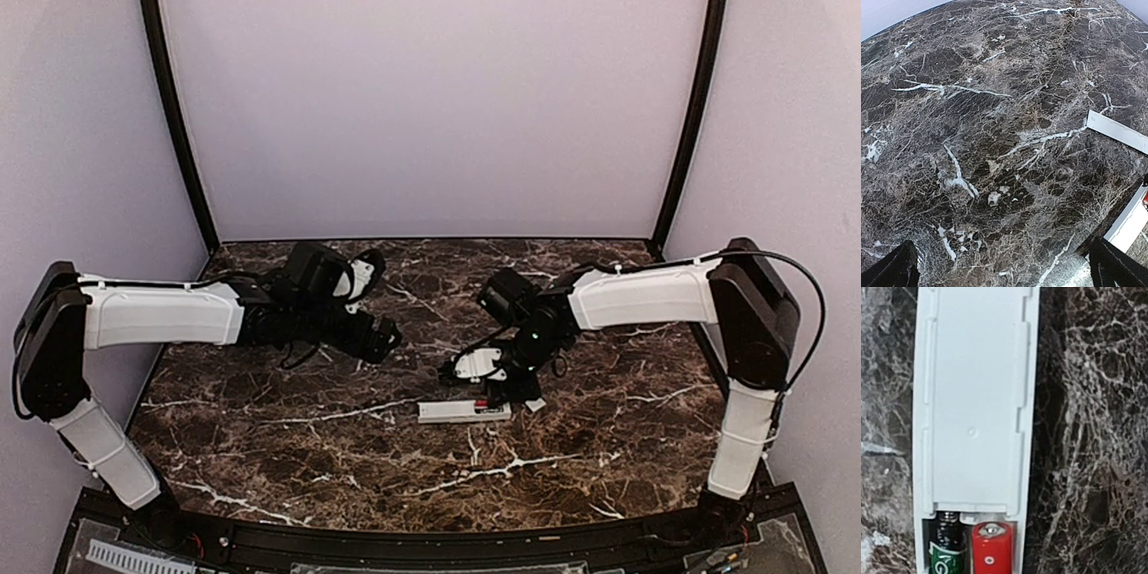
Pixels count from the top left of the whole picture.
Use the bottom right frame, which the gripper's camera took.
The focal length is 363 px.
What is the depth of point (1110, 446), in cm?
11.4
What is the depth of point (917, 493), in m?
0.087
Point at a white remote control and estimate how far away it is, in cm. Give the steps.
Pixel: (976, 360)
Opposite edges: (913, 410), (1033, 415)
Size in the image = √((1033 - 913)² + (415 - 410)²) = 120 px
Physical size ≈ 2.9 cm
Distance from the camera = focal length × physical size / size in the image = 363 × 2.9 / 120 = 8.8 cm
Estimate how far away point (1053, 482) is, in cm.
11.3
